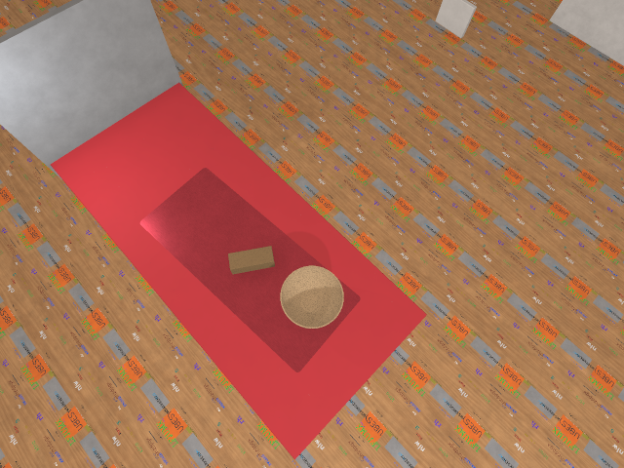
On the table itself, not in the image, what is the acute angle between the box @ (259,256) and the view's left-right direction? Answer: 11 degrees.
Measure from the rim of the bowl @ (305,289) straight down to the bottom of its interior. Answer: 0.064 m.
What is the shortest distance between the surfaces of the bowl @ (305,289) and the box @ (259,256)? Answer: 0.067 m.
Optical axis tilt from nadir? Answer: 23 degrees.
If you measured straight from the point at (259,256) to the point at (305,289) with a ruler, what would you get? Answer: 0.168 m.
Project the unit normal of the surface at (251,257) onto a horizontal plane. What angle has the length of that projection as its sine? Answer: 0 degrees.
